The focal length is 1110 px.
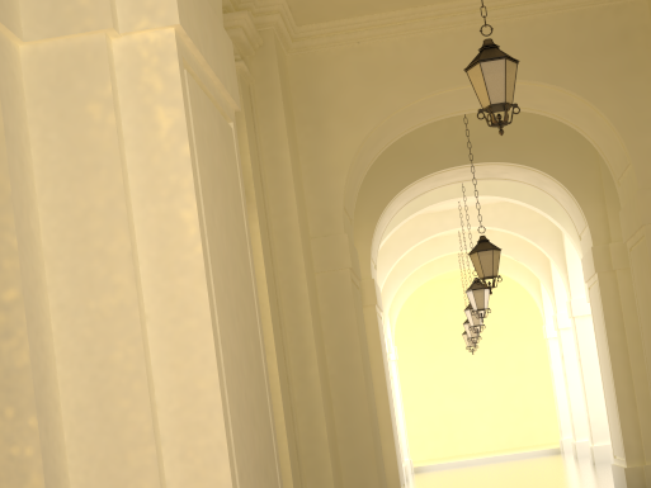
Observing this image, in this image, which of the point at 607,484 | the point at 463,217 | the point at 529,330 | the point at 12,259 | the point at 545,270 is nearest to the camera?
the point at 12,259

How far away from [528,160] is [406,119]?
13.8 feet

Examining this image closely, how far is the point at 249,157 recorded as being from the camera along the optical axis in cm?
1215

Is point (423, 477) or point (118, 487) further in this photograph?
point (423, 477)

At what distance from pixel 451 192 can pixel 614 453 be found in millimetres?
7267

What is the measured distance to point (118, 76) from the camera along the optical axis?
17.3ft

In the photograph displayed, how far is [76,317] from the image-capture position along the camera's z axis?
5031 mm

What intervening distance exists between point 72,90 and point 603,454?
22842 mm

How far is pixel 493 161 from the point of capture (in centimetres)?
1819

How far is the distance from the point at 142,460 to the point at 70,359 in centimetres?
56

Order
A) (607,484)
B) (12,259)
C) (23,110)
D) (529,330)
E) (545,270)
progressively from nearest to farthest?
(12,259), (23,110), (607,484), (545,270), (529,330)

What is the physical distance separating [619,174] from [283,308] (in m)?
4.88

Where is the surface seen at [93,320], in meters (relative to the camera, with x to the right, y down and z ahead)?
(-1.04, 0.35, 5.02)

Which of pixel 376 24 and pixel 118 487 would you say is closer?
pixel 118 487

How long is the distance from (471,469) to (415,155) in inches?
604

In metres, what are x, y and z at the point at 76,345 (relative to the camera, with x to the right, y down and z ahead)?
(-1.11, 0.46, 5.01)

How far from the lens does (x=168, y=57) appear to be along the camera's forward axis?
17.3 feet

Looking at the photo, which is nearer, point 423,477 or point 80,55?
point 80,55

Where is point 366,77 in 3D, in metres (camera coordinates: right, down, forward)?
(0.51, -2.04, 13.97)

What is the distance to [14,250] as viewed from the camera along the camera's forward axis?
4.80 meters

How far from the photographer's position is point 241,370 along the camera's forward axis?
5.60m

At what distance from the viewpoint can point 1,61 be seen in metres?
5.00

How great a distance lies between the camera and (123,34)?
530cm
